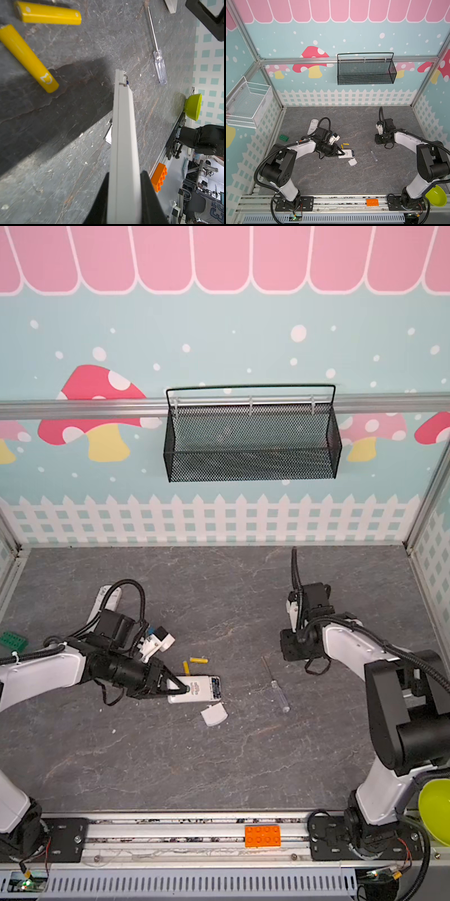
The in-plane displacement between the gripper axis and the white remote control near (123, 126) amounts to 0 millimetres to the left and 38 millimetres up.
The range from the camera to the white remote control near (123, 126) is 87 millimetres.
